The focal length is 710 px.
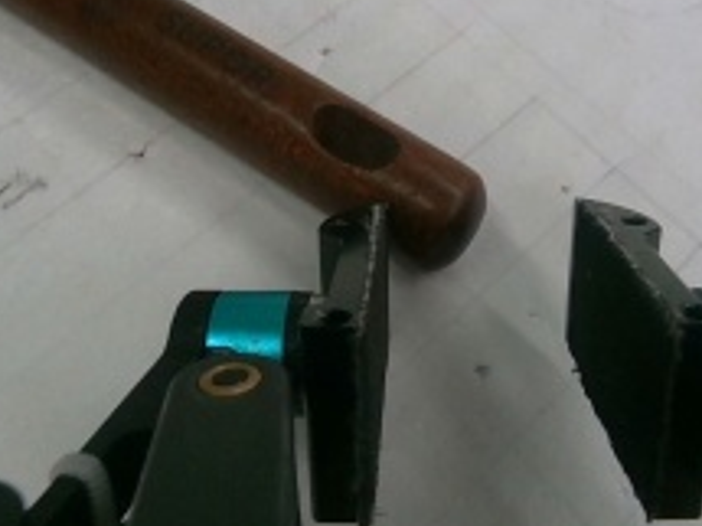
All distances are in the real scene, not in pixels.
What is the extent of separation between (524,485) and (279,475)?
60 mm

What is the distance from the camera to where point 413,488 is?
104mm

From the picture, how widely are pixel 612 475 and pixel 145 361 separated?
7.2 centimetres

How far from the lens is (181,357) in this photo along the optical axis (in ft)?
0.242

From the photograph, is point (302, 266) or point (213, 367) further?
point (302, 266)

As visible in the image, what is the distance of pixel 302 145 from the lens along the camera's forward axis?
109mm

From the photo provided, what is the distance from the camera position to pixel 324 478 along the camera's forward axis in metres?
0.073

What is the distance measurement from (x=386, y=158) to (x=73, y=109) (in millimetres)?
59

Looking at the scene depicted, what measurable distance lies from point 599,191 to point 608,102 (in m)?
0.018

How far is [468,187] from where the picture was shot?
0.106m

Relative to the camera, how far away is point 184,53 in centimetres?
11.5

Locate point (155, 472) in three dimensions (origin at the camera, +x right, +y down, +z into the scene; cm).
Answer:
(-1.5, 1.6, 5.6)

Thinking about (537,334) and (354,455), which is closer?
(354,455)

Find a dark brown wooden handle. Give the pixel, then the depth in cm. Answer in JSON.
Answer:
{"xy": [158, 47], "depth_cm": 11.6}

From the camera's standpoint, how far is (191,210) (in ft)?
0.395

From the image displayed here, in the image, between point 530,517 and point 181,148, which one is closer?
point 530,517

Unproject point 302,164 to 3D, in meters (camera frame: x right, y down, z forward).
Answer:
(-0.007, -0.015, 0.110)

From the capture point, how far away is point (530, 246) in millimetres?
116
